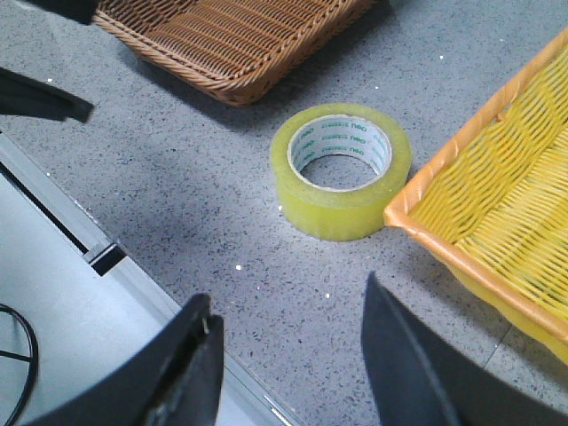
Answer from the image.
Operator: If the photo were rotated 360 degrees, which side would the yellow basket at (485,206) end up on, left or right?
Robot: right
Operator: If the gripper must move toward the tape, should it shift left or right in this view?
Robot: right
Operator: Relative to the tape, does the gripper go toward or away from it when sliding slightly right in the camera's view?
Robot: toward
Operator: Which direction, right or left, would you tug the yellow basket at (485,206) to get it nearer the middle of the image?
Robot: left
